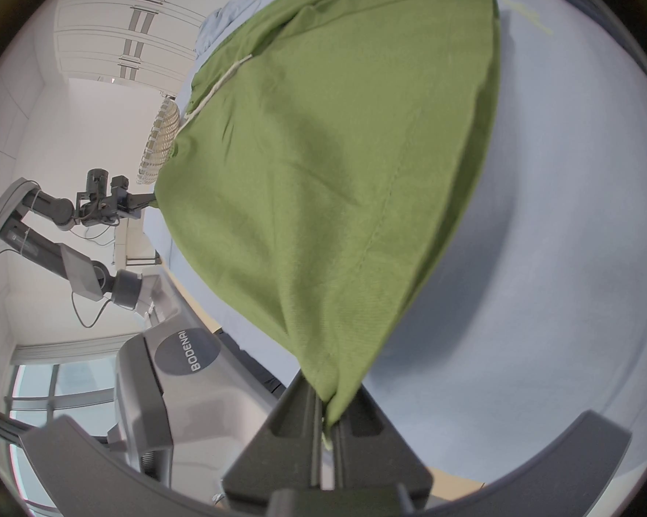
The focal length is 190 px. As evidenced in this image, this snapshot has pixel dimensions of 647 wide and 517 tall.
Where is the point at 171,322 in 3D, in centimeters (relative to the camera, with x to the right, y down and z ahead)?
(-20.9, 8.6, 20.7)

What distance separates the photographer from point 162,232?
1.188 ft

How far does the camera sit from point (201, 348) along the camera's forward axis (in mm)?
173

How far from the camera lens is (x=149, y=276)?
0.327m

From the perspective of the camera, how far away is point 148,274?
325 mm

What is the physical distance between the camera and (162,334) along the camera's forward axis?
0.579ft

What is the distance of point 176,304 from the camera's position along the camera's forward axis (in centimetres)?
25.4

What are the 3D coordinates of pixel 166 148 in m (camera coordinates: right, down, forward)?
(-0.412, -0.295, 0.366)

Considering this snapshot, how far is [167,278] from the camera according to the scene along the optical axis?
0.329 meters

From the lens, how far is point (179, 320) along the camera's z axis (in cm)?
21.2

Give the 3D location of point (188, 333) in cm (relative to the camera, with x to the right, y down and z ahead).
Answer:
(-16.5, 8.9, 18.9)

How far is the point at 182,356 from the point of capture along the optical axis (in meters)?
0.160
